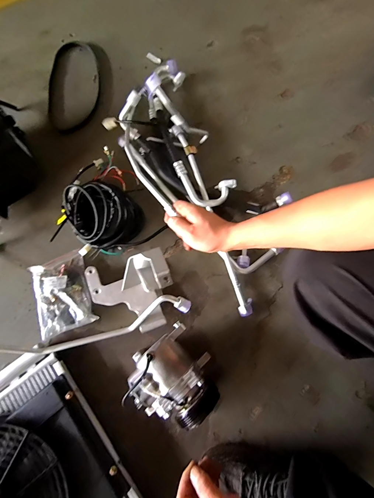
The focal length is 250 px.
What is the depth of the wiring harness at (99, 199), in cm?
59.3
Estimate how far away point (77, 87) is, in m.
0.74
